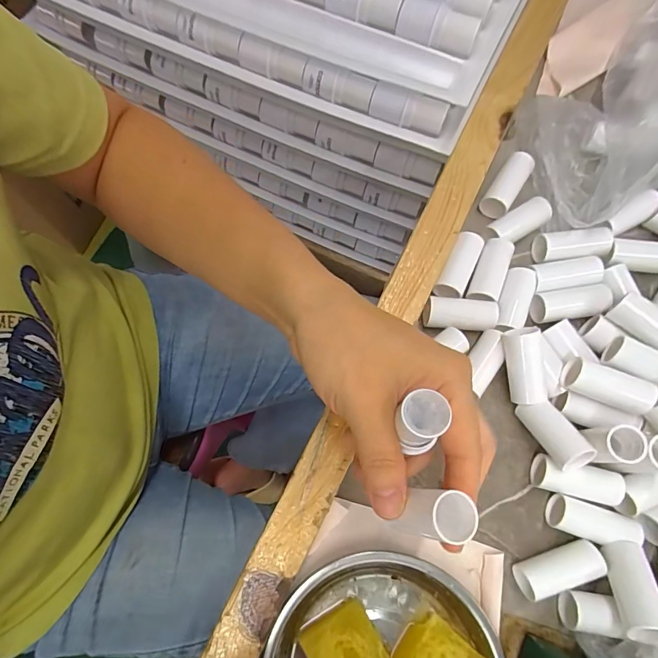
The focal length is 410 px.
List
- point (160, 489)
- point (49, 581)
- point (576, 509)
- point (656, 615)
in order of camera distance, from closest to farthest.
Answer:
1. point (656, 615)
2. point (576, 509)
3. point (49, 581)
4. point (160, 489)

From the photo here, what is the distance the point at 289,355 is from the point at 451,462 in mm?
280

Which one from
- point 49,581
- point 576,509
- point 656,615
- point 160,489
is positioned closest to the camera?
point 656,615

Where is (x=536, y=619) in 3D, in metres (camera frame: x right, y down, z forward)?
(0.124, 0.175, 0.238)

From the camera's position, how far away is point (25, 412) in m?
0.23

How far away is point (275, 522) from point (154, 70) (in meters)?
0.42

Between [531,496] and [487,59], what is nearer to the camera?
[531,496]

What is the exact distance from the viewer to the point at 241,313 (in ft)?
1.39

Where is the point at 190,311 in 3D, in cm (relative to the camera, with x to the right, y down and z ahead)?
(-14.3, -1.6, 41.5)

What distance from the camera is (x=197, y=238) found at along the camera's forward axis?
0.842ft

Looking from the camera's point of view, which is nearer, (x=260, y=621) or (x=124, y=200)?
(x=260, y=621)

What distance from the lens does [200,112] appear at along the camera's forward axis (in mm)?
430

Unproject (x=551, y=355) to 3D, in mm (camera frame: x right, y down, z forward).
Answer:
(142, 19, 274)

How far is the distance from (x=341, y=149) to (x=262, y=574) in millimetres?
347

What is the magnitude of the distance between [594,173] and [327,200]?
0.24m

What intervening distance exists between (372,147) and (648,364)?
26.3cm

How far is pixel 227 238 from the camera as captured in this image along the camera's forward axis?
24.1 cm

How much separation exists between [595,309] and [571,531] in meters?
0.14

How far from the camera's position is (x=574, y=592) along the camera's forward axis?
0.23 meters

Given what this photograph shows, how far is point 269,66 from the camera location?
34.2 cm

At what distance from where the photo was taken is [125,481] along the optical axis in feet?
1.04

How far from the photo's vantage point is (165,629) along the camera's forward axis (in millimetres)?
316
